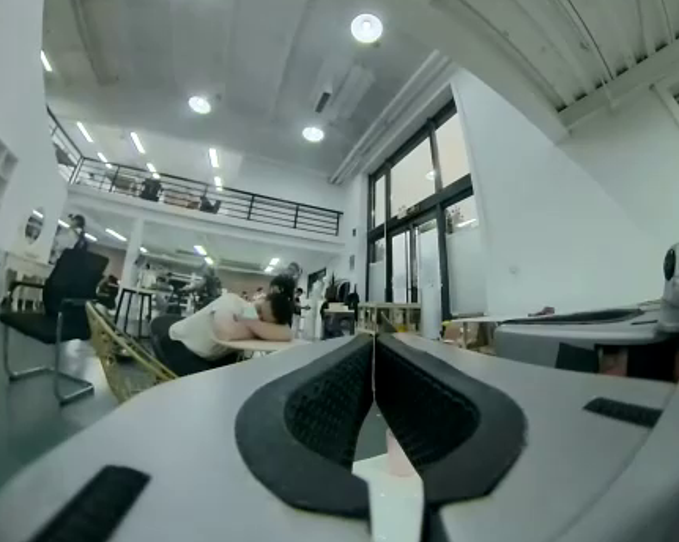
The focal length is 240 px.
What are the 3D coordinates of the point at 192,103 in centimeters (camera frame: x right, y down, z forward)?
(-333.7, -341.0, 399.0)

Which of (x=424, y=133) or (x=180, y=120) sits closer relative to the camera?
(x=424, y=133)

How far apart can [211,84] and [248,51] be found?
1314 mm

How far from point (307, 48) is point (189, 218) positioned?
175.11 inches

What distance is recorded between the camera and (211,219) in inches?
204.70

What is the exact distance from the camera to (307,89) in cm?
420.4

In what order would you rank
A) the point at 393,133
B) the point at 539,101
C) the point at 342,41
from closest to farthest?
the point at 539,101 < the point at 342,41 < the point at 393,133

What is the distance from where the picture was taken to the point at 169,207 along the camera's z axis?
4.82 m

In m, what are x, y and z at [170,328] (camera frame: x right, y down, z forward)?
(-0.967, 0.363, 1.278)

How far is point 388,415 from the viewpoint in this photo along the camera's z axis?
11.1cm

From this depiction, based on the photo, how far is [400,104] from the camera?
3.69 metres

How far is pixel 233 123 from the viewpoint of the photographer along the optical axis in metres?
5.17

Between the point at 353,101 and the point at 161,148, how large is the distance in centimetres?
510.5

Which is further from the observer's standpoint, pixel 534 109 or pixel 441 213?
pixel 441 213

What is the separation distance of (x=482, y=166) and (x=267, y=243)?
4.92m

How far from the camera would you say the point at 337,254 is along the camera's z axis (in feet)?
21.19

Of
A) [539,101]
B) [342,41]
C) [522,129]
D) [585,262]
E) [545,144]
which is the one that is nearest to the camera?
[539,101]

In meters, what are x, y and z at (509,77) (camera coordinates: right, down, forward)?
(1.157, -1.283, 1.022)

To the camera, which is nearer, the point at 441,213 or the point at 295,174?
the point at 441,213

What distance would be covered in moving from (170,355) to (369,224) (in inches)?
204.31

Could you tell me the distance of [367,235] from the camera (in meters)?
5.72

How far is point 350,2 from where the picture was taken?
7.596 feet

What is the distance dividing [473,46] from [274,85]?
4.79 metres
